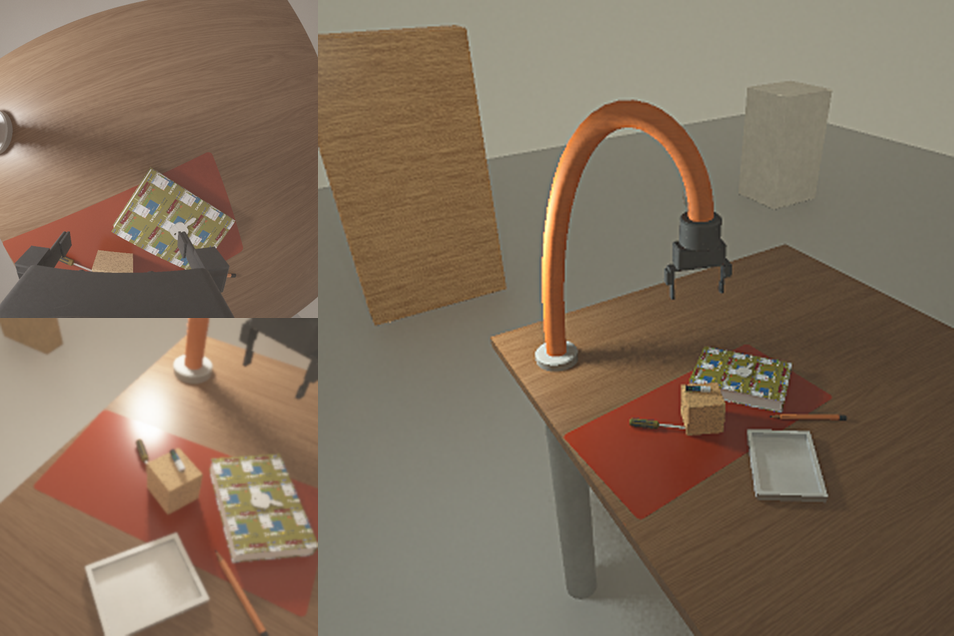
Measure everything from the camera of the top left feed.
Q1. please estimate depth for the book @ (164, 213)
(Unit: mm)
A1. 311 mm or so.

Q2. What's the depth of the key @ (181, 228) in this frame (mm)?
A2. That's 313 mm.

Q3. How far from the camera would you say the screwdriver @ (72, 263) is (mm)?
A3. Roughly 311 mm.

